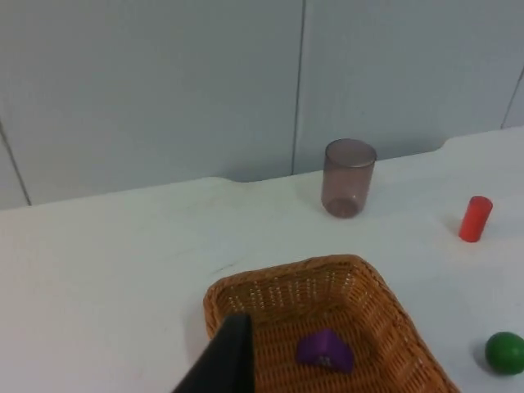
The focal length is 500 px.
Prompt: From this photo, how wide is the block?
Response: Roughly 4.2 cm.

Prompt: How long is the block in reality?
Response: Roughly 6.1 cm.

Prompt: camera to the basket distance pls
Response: Roughly 57.1 cm.

